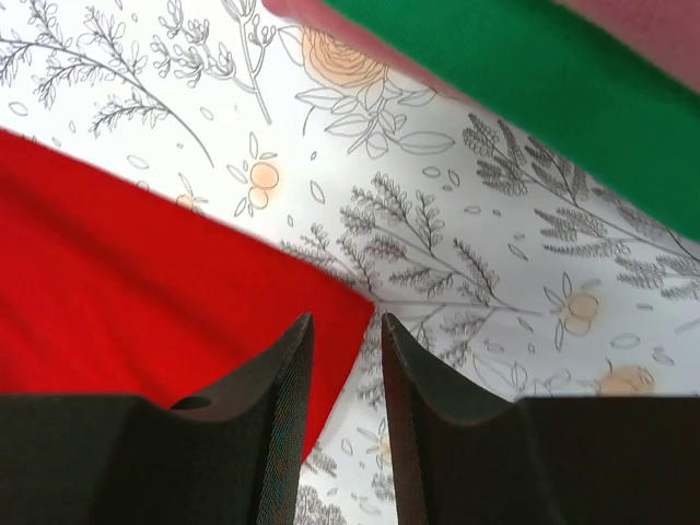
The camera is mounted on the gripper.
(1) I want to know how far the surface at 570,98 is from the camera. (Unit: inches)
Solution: 3.3 inches
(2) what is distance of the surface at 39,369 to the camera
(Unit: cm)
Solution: 24.7 centimeters
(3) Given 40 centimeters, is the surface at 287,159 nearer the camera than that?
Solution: yes
